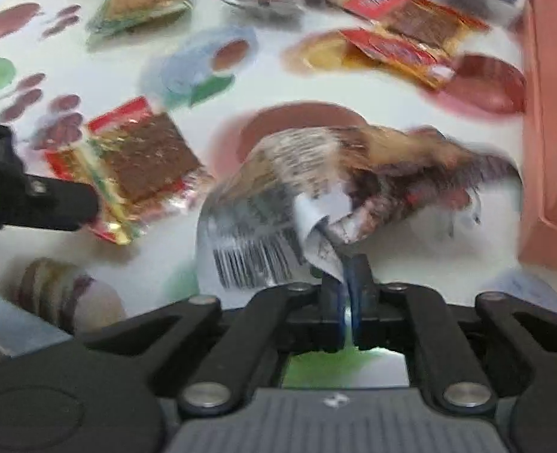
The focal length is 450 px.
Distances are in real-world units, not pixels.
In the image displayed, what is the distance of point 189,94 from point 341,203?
20.0cm

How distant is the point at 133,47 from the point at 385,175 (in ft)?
0.94

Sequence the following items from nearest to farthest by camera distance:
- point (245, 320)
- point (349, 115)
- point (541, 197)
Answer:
point (245, 320)
point (541, 197)
point (349, 115)

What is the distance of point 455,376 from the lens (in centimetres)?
6.2

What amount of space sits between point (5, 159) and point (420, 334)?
136mm

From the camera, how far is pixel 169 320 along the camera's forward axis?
0.09 metres

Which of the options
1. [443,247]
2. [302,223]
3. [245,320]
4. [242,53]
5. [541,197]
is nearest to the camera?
[245,320]

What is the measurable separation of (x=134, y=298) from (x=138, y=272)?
0.01 m

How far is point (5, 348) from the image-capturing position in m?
0.20

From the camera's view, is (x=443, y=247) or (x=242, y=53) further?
(x=242, y=53)

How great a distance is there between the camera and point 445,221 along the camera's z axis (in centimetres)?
22.8

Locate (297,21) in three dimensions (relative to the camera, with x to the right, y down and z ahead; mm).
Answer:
(13, -180, 362)

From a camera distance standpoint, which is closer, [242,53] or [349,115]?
[349,115]

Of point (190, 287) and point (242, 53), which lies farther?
point (242, 53)

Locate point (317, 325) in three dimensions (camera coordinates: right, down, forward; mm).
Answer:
(8, 22, 95)

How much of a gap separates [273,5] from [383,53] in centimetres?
10.4

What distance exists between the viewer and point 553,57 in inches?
8.69

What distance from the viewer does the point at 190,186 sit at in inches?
9.58

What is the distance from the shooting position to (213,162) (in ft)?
0.85

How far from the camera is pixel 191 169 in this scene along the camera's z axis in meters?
0.25

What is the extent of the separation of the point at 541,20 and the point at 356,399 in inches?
13.33

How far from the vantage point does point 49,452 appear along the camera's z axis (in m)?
0.05

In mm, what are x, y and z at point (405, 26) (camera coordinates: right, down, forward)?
(109, -173, 346)
